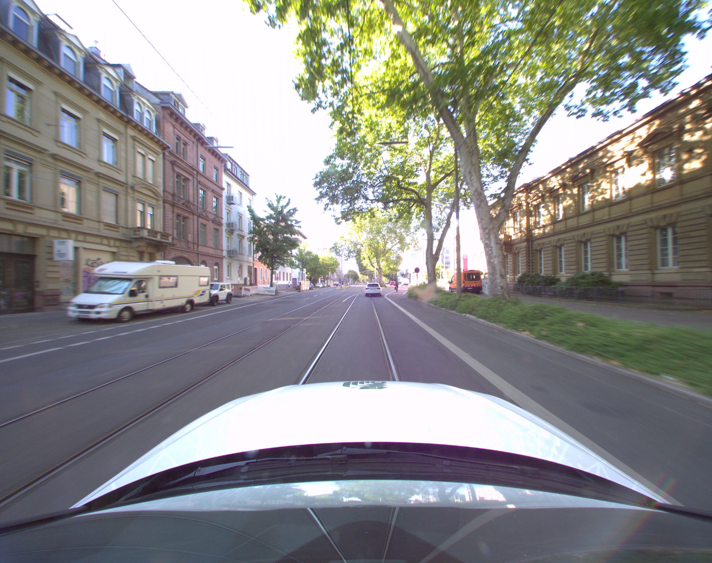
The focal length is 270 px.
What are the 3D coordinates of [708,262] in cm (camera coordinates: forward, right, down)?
(1236, 1612, -78)

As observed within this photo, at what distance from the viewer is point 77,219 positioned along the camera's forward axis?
15.6 metres

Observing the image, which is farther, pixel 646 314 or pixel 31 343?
pixel 646 314

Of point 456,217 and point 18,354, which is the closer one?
point 18,354

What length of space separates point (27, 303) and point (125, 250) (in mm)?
6232

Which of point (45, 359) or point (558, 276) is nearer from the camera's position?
point (45, 359)

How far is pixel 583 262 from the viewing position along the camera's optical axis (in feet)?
64.7

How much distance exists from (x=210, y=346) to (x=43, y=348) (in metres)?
4.78

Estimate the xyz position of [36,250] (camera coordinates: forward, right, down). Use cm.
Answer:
(1389, -1694, -150)

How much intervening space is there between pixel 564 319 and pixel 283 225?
34.4m

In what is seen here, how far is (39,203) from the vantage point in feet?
44.9

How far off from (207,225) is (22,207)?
635 inches

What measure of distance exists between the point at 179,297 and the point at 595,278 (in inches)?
939

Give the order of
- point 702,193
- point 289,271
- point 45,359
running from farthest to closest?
point 289,271 → point 702,193 → point 45,359

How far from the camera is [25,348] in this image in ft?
23.7

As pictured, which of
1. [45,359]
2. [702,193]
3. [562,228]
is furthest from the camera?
[562,228]

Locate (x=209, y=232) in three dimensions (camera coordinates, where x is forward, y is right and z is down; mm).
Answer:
(29472, -16725, -5130)

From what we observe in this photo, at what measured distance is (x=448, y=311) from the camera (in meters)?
13.3

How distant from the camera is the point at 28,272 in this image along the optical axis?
13888 mm

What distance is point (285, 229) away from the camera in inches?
1396

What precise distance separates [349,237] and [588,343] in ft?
198

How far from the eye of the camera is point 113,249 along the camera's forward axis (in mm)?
17815

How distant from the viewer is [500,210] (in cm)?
1127
